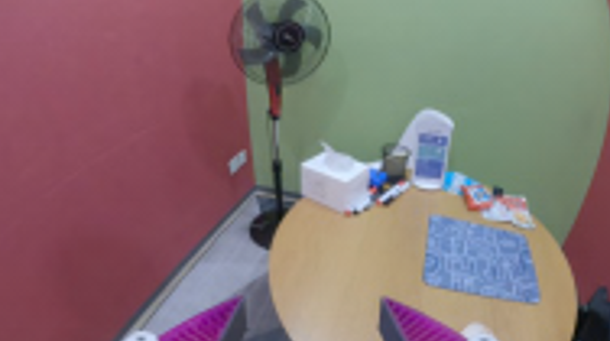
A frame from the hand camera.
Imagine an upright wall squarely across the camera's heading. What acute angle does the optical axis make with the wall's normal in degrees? 28
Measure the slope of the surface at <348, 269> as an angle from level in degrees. 0
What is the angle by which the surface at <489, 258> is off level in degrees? 1
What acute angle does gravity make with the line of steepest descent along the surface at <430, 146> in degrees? 6
